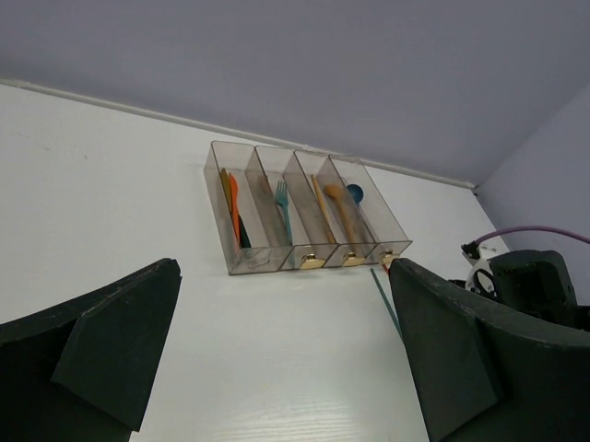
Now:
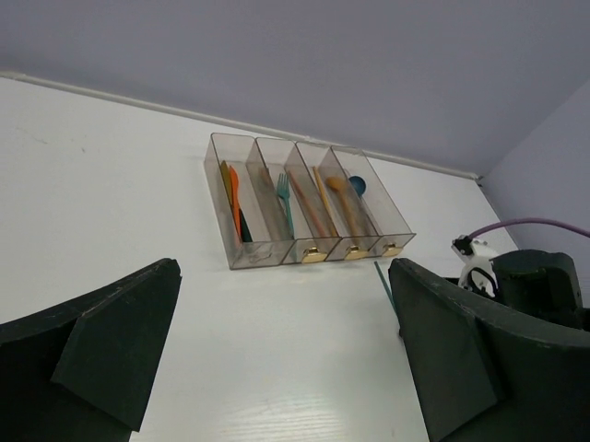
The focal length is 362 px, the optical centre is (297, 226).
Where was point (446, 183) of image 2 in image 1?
[442, 192]
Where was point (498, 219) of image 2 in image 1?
[494, 227]
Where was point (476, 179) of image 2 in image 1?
[472, 188]
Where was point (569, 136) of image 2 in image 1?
[562, 147]
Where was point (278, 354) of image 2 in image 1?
[276, 360]
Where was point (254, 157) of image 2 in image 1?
[254, 165]
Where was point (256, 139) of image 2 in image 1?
[256, 147]
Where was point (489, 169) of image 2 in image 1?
[485, 179]
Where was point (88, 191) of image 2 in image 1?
[89, 197]
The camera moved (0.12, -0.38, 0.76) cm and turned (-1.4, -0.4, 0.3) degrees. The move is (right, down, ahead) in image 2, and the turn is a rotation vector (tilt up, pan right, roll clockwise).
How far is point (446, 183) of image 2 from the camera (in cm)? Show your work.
Same point in image 1: (442, 192)
Lens distortion: small
With the camera's turn undone = (442, 192) rotated by (1.4, 0.4, -0.3) degrees = (445, 182)
Parallax in x = 445 - 446 = -1 px, too small to triangulate
Estimated depth ≈ 91.0 cm
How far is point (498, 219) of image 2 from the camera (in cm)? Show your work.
Same point in image 1: (494, 227)
Lens distortion: small
With the camera's turn undone = (494, 227) rotated by (1.4, 0.4, -0.3) degrees = (497, 217)
Parallax in y = 217 - 219 = -2 px, too small to triangulate
Estimated depth ≈ 90.2 cm
